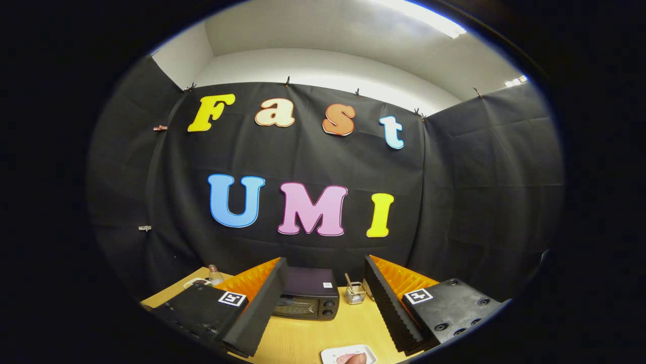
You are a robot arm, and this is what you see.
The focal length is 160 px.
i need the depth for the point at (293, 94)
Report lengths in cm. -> 80.5 cm.
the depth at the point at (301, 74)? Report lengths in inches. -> 33.5 in.
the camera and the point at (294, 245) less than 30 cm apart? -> No.
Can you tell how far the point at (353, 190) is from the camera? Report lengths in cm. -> 82.3 cm.
